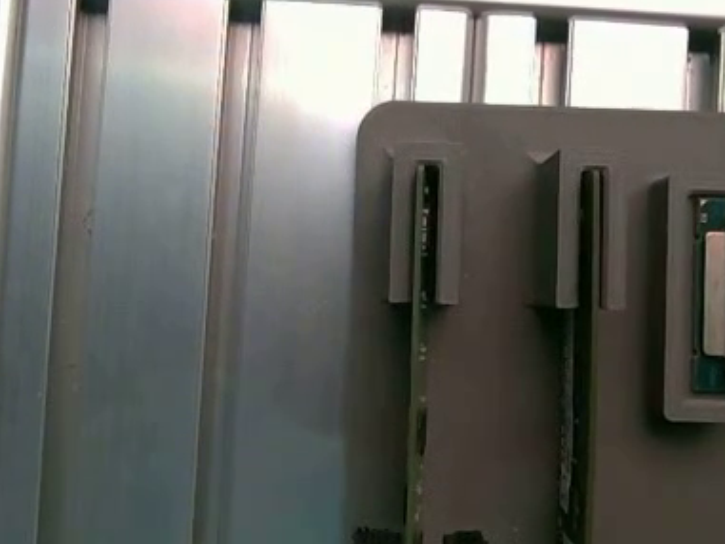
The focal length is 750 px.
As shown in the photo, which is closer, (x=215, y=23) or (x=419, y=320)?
(x=419, y=320)

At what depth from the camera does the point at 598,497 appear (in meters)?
0.180

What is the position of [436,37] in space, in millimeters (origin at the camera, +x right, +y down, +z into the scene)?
(19, -61, 193)

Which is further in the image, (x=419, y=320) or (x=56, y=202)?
(x=56, y=202)

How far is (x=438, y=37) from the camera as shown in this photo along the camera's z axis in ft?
0.632

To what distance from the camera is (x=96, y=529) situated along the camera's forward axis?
0.192 meters

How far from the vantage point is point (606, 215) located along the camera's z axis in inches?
6.31

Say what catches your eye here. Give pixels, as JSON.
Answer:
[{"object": "ram", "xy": [425, 371]}]

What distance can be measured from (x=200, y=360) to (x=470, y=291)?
2.77 inches

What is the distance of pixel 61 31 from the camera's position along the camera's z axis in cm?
19.5

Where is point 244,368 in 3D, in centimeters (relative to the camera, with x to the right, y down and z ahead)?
(-3.0, 2.4, 19.1)

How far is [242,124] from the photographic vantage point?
195 millimetres

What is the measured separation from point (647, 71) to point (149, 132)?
130 millimetres

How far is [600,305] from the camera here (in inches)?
6.38

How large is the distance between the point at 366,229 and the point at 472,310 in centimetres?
3.3

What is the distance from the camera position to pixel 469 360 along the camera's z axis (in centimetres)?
18.2

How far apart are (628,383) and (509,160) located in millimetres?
62
